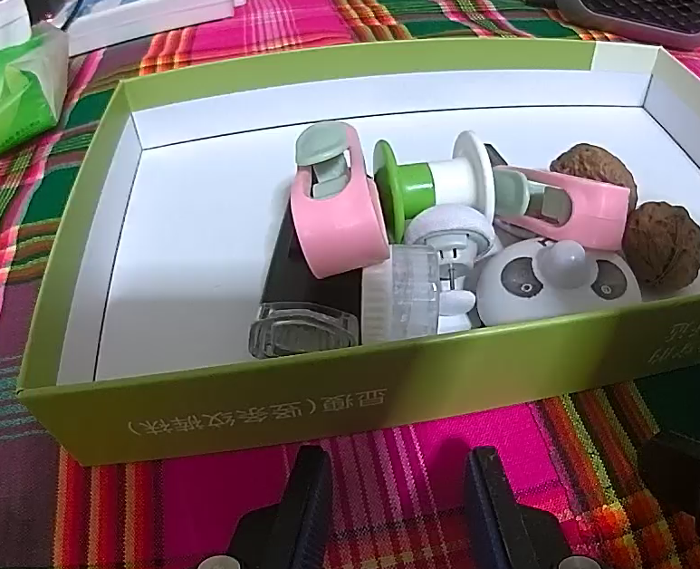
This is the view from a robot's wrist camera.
What's the extra depth of the spot at column 512, row 245 beyond the shallow green box at pixel column 253, row 423? A rough figure will do.
0.03 meters.
What's the extra depth of the green-and-white spool at pixel column 434, row 183 beyond the spot at column 407, row 442? A rough figure will do.
0.03 meters.
What's the extra depth of the spot at column 561, row 432 beyond the spot at column 202, row 380? A rough figure will do.
0.02 meters.
What's the extra depth of the spot at column 176, row 47 beyond the spot at column 44, row 127? A rough figure will do.
0.08 meters.
What's the extra depth of the spot at column 239, row 189 beyond the panda-faced gadget at pixel column 556, row 283? A rough figure will do.
0.06 meters.
